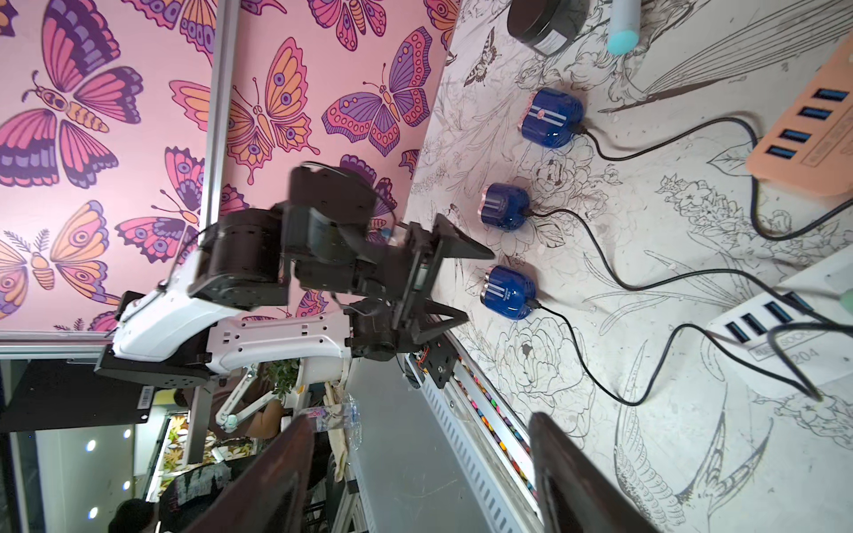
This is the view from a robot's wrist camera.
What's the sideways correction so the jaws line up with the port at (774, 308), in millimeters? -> Should be 211 mm to the right.
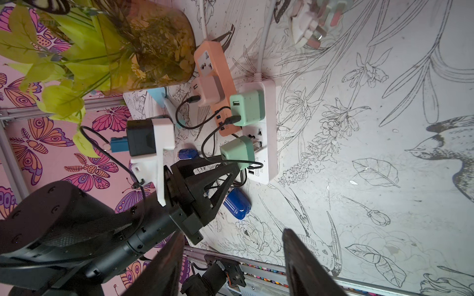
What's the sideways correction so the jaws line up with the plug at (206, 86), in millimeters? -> Should be 44 mm to the left.
